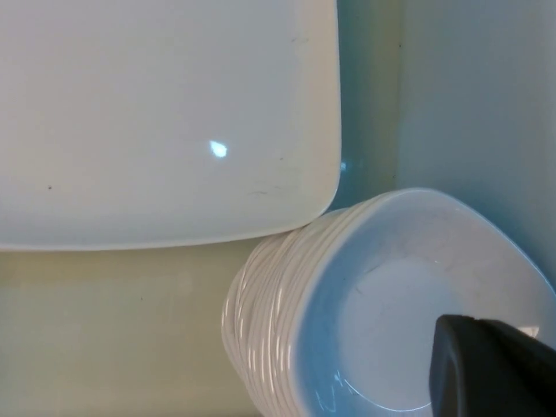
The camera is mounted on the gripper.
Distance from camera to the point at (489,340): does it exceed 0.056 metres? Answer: yep
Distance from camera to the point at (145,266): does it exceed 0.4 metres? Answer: nope
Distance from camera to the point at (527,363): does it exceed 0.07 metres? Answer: yep
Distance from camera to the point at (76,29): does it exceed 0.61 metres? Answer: nope
